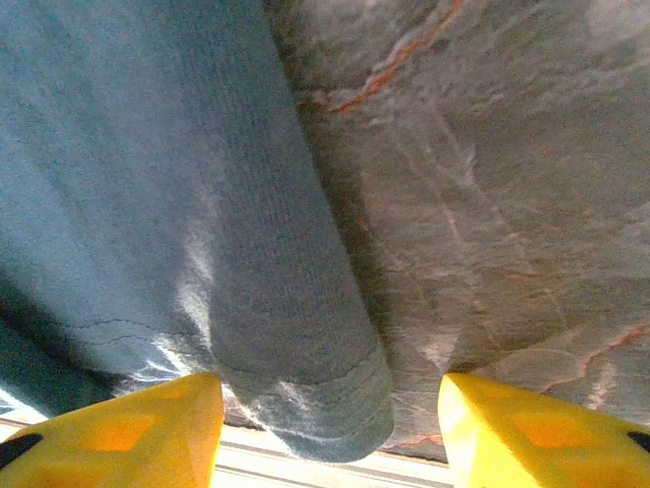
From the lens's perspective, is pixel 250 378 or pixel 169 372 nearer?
pixel 250 378

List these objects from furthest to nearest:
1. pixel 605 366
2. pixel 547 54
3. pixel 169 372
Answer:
pixel 169 372 > pixel 605 366 > pixel 547 54

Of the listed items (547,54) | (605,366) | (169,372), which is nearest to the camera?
(547,54)

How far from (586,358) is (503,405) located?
0.018 metres

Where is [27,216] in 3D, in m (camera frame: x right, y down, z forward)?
(-0.061, -0.005, 0.080)

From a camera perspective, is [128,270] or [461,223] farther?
[128,270]

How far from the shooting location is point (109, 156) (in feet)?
0.208

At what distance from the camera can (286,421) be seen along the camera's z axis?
8.8 cm

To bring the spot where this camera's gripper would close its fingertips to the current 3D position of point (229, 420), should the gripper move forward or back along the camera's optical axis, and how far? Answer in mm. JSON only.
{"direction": "forward", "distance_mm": 47}

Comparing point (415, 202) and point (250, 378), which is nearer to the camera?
point (415, 202)

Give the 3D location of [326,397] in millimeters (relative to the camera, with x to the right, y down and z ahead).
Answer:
(-1, 32, 80)

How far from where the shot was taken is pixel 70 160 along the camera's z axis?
0.067 meters

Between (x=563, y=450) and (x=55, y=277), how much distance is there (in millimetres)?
107

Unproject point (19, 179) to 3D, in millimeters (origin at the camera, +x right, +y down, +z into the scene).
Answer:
(-58, -11, 74)

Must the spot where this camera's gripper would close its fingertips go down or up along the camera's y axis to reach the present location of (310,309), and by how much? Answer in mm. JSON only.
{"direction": "up", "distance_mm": 23}

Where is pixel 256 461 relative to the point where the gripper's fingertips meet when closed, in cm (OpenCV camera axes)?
(-3.0, 5.5, 6.9)

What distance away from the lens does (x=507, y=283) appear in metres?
0.066

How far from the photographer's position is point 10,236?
8.5cm

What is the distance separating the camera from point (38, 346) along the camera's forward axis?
0.110 meters

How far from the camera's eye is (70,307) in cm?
9.8

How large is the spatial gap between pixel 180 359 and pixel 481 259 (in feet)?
0.246

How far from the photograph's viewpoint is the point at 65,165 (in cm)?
6.8

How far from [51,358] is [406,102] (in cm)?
12.0

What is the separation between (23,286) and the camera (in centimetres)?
9.6

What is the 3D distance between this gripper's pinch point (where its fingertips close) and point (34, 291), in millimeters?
77

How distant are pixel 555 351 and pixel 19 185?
10.6 centimetres

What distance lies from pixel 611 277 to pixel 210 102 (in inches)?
2.50
